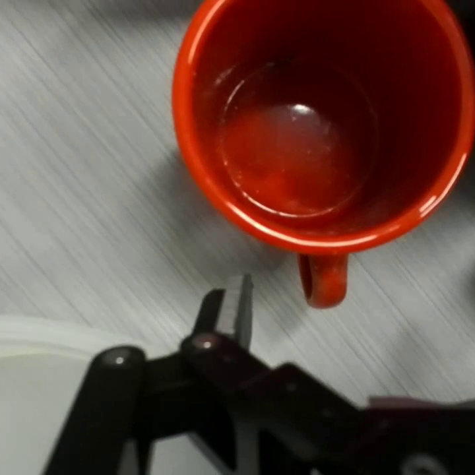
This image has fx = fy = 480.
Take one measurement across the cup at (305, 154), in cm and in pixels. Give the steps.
Physical size ≈ 8.7 cm
Edge pixels: (181, 154), (468, 154)
Size in pixels = 468 - 181 = 287 px
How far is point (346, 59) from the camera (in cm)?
21.3
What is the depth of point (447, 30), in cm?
14.5
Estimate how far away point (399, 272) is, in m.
0.235
